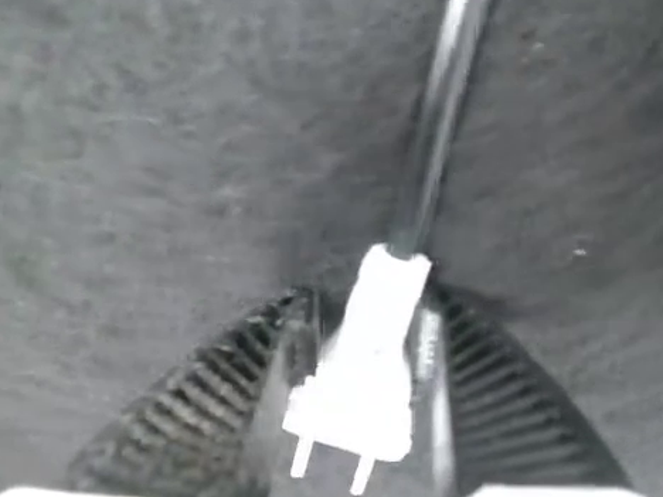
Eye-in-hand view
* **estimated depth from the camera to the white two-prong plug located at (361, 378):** 11.3 centimetres
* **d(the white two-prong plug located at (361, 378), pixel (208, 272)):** 3.2 centimetres
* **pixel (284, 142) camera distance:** 9.7 centimetres
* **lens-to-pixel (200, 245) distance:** 11.0 centimetres
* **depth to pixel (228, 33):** 8.8 centimetres
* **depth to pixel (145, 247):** 11.0 centimetres
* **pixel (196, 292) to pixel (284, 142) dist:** 3.4 centimetres
